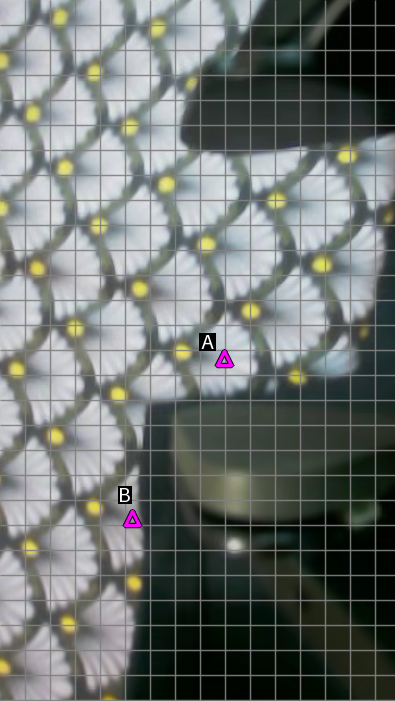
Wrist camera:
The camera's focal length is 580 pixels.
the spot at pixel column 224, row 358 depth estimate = 7.4 inches
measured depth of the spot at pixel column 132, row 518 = 7.8 inches
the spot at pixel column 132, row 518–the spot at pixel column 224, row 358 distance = 2.3 inches
